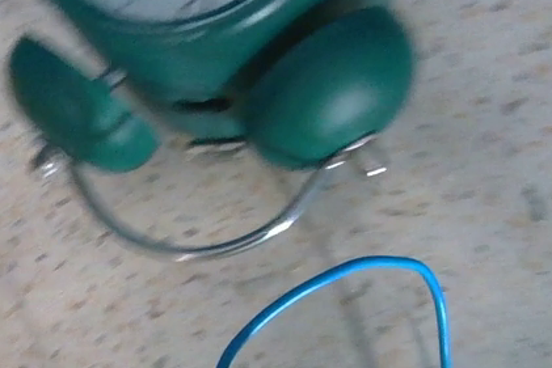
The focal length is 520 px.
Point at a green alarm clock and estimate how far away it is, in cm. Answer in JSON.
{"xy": [270, 46], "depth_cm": 8.8}
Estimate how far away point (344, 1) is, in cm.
9.0
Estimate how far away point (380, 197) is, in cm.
12.3
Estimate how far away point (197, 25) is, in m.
0.081
